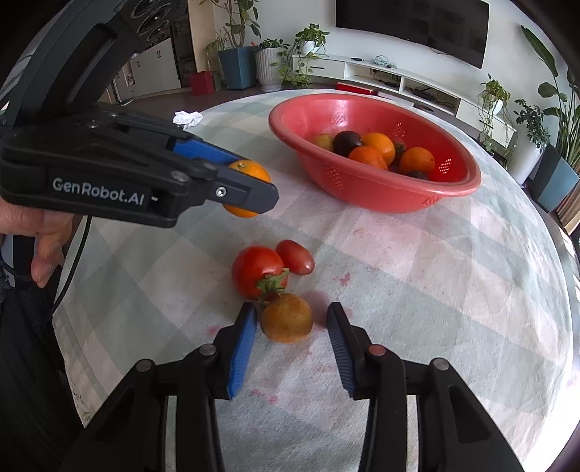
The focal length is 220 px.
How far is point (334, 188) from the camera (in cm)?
15.9
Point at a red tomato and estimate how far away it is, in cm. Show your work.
Position in the image: (297, 257)
Edges: (279, 243), (312, 271)
Span in pixels = √((312 − 279)² + (271 − 243)²) = 43 px
Physical span ≈ 2.8 cm
Depth = focal length × physical span ÷ span in pixels = 220 × 2.8 ÷ 43 = 14.3 cm
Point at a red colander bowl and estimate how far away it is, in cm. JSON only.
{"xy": [297, 120], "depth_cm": 19.4}
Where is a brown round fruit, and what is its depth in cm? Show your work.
Position in the image: (286, 317)
Edges: (264, 333), (309, 305)
Span in pixels = √((309 − 264)² + (333 − 305)²) = 53 px
Physical span ≈ 2.8 cm
Depth = focal length × physical span ÷ span in pixels = 220 × 2.8 ÷ 53 = 11.6 cm
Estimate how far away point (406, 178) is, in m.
0.109
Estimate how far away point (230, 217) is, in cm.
17.6
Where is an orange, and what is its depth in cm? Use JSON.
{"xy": [379, 141], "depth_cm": 18.5}
